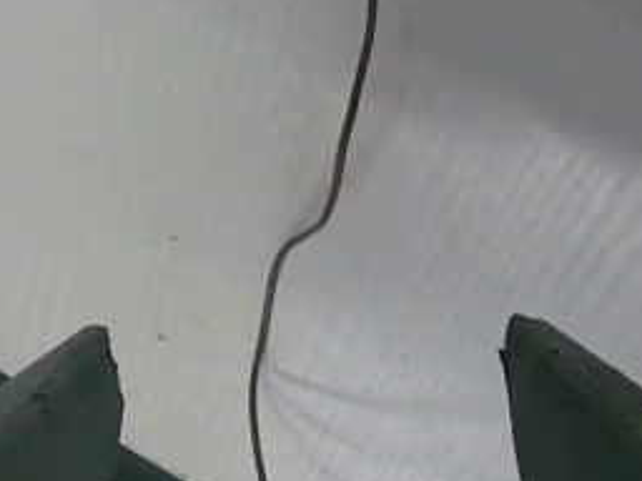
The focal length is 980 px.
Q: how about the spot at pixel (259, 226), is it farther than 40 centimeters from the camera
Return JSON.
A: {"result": false}
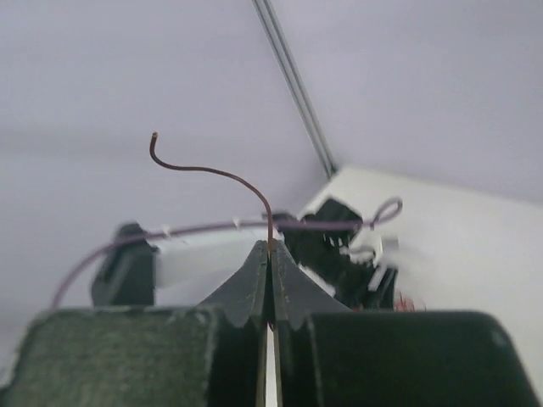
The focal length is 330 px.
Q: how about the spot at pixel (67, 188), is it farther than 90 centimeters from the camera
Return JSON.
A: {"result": false}
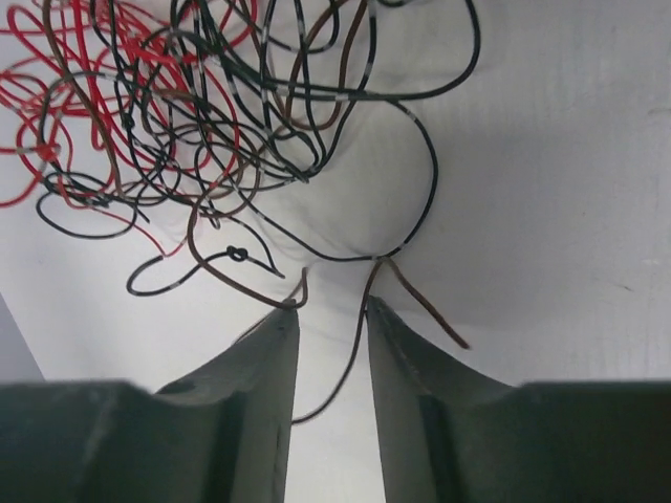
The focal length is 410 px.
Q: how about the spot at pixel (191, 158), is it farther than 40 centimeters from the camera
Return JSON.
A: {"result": false}
